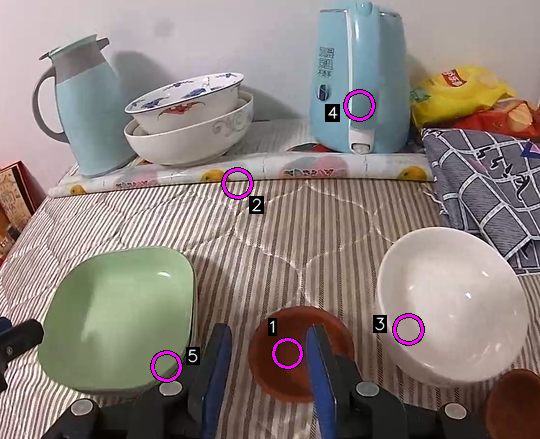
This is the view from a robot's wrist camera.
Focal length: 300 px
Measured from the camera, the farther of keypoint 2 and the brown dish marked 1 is keypoint 2.
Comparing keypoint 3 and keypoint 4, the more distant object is keypoint 4.
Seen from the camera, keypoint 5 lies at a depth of 20 cm.
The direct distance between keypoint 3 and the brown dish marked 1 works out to 9 cm.
